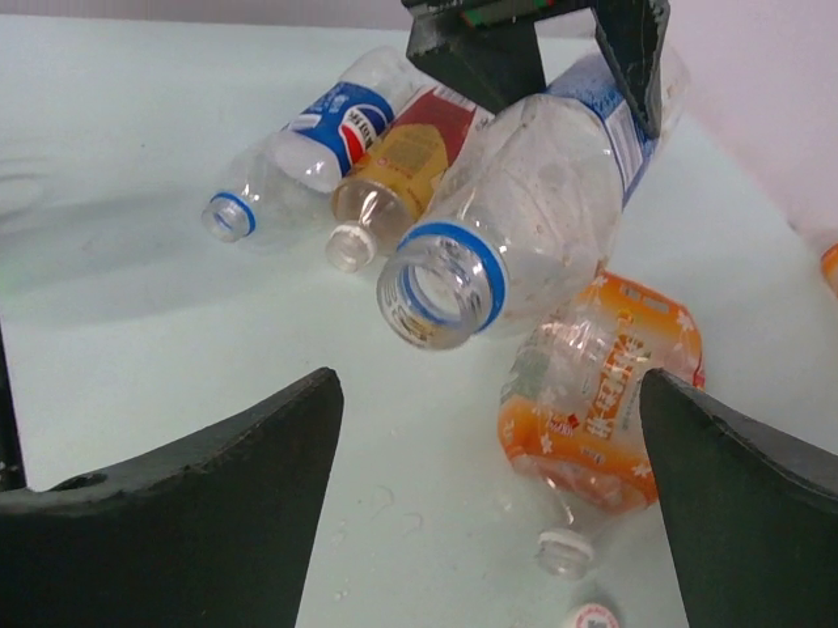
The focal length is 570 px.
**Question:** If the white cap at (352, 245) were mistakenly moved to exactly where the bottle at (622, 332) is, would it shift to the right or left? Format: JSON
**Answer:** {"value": "right"}

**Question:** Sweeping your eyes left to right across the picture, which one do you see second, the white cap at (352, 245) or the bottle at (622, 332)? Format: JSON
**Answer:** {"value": "the bottle"}

